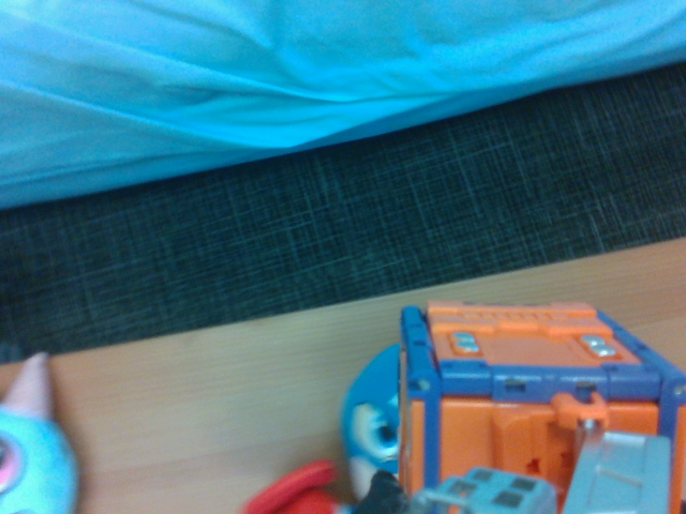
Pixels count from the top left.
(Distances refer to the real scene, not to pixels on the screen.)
Q1. Could you work out the distance between the spot at (344, 496) and the spot at (326, 470)?
A1. 1.9 cm.

Q2. Estimate depth: the spot at (326, 470).
A2. 30.5 cm.

Q3. Can you tell how far the spot at (344, 496) is from the camera?
A3. 31.4 cm.

Q4. What's the 3D distance the spot at (659, 345) to the spot at (30, 483)?
A4. 30.9 cm.

Q5. What's the distance to the spot at (322, 458) from the camera position?
A5. 32.1 cm.

Q6. How much distance lies between the spot at (421, 296) and the spot at (322, 458), point to point?
A6. 9.5 cm.

